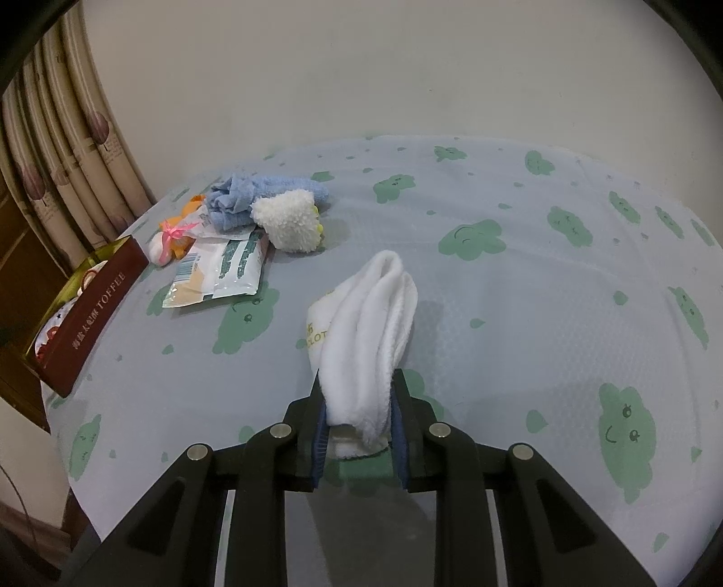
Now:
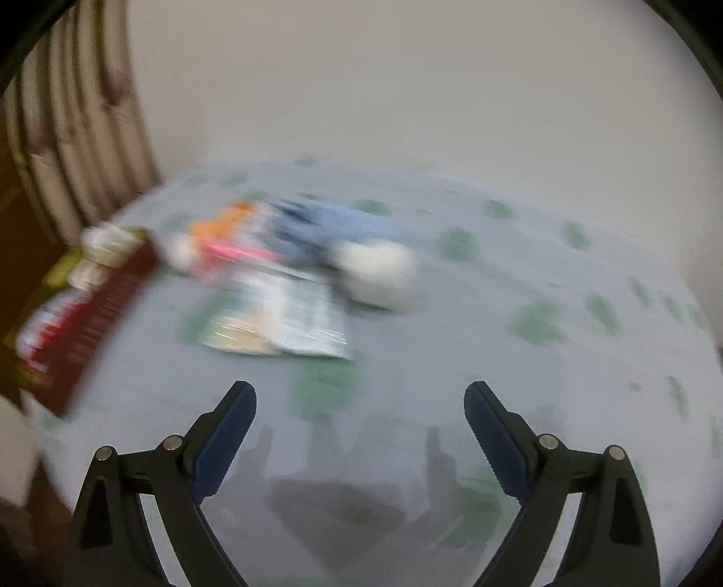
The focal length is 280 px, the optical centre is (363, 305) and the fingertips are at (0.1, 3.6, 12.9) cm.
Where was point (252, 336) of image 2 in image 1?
[187, 291]
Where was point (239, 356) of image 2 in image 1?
[184, 311]
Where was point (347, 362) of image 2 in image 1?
[260, 299]
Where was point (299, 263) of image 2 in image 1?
[231, 228]
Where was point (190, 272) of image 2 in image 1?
[160, 261]
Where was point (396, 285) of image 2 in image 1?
[305, 227]
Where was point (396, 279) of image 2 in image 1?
[304, 222]
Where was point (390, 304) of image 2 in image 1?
[301, 244]
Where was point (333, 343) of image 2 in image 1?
[248, 284]
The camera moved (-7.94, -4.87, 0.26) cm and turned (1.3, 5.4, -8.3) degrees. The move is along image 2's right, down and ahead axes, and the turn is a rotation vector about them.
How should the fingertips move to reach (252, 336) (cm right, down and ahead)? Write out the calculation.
Match in image 1: (187, 291)
Lens distortion: too large to triangulate
Depth by eye ≈ 17.5 cm
Right of the camera ≈ -7.3 cm
Down from the camera ≈ 2.1 cm
From the fingertips = (right, down, depth) − fingertips = (-7.3, 2.1, 17.5) − (0.1, 3.6, 12.9) = (-7.4, -1.5, 4.6) cm
Would the fingertips close on that exact spot? no
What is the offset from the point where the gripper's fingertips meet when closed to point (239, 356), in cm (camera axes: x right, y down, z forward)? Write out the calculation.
Match in image 1: (184, 311)
Lens distortion: too large to triangulate
Depth by eye ≈ 18.3 cm
Right of the camera ≈ -8.8 cm
Down from the camera ≈ 3.7 cm
From the fingertips = (right, down, depth) − fingertips = (-8.8, 3.7, 18.3) − (0.1, 3.6, 12.9) = (-8.9, 0.1, 5.4) cm
Would the fingertips close on that exact spot? no
